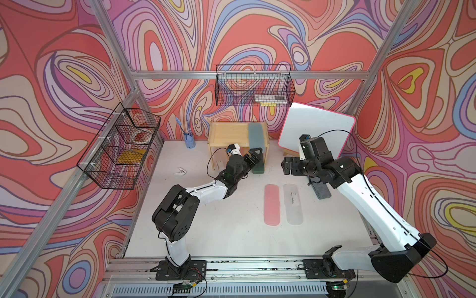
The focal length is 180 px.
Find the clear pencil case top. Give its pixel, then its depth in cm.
(293, 208), 92.4 cm
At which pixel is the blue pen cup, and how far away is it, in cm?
(190, 139), 113.0 cm
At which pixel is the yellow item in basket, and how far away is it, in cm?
(132, 157), 73.2 cm
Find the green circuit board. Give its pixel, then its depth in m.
(185, 286), 0.715 m
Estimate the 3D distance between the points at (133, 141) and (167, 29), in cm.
51.3
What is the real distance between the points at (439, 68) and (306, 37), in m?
0.49
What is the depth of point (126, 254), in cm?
80.2
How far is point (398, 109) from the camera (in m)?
0.76
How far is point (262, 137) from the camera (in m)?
0.94
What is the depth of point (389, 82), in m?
0.81
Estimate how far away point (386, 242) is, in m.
0.42
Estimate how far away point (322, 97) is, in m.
1.04
